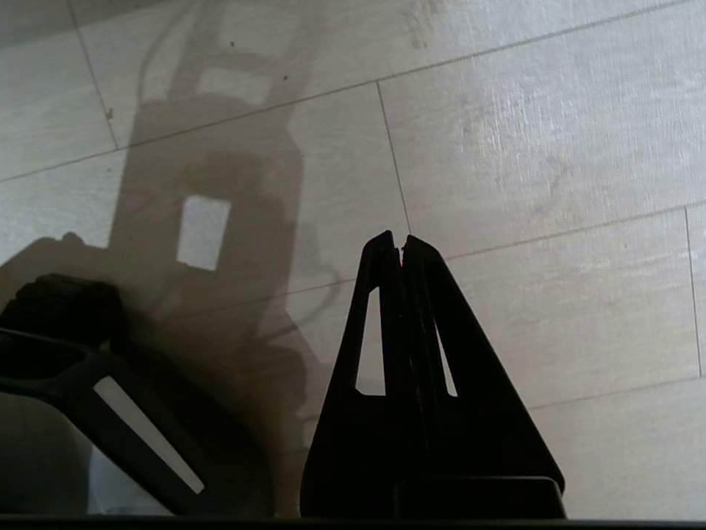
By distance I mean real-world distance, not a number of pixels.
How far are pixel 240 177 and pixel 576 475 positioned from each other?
522mm

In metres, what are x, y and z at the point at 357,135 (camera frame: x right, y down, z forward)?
(0.003, -0.134, 0.490)

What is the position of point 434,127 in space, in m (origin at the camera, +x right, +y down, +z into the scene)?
(0.083, -0.140, 0.481)

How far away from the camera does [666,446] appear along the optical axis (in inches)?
21.29

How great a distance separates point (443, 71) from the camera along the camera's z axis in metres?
0.47

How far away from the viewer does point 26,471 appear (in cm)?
31.8

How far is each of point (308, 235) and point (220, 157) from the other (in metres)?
0.12

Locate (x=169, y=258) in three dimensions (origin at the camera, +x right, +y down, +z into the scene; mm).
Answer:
(-208, -7, 537)

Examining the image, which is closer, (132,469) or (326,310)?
(132,469)

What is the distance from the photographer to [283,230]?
20.44 inches

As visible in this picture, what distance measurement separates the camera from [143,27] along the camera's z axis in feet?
1.58

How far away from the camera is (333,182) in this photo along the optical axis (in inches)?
19.80

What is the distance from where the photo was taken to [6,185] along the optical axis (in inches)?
20.89

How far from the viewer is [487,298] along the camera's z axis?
1.699 ft

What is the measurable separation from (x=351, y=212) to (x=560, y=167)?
0.722 feet

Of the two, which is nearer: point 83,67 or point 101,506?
point 101,506

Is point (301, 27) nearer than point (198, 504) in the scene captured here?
No

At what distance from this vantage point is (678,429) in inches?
21.07

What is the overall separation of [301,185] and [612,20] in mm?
344

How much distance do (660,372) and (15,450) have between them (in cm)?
60.5

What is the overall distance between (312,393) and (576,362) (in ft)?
1.00
